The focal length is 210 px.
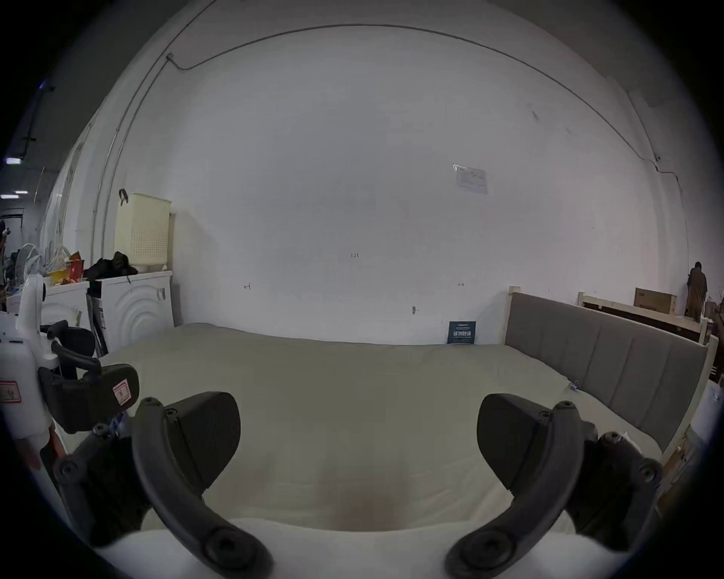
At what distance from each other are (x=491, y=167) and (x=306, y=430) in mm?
1581

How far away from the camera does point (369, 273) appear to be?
1.131m

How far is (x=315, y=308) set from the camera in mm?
1153

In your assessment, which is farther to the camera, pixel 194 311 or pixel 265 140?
pixel 194 311

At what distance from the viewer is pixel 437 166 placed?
3.467 feet

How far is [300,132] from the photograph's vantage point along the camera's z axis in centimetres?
104.6

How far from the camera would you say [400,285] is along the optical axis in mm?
1134

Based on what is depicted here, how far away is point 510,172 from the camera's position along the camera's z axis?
104.2cm

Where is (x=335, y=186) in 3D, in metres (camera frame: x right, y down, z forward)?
(-0.146, -0.569, 1.085)

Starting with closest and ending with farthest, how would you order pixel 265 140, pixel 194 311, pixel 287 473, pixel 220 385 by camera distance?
pixel 287 473
pixel 220 385
pixel 265 140
pixel 194 311

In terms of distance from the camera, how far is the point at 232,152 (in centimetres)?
106.2

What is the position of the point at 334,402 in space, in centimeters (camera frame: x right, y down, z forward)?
(-8.2, 33.2, 57.8)

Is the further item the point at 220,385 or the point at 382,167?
the point at 382,167

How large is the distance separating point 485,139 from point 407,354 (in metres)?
1.420

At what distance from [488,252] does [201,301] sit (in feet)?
6.030

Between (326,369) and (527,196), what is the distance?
1566 mm

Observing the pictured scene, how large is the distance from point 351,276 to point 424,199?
0.591m

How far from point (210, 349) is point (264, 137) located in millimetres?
1275

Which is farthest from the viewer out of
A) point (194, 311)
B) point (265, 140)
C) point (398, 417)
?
point (194, 311)

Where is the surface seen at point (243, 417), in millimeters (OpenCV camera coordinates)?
(-311, 334, 443)

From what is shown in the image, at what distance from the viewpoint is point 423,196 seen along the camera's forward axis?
108.1 cm

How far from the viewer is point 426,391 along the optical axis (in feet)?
2.113
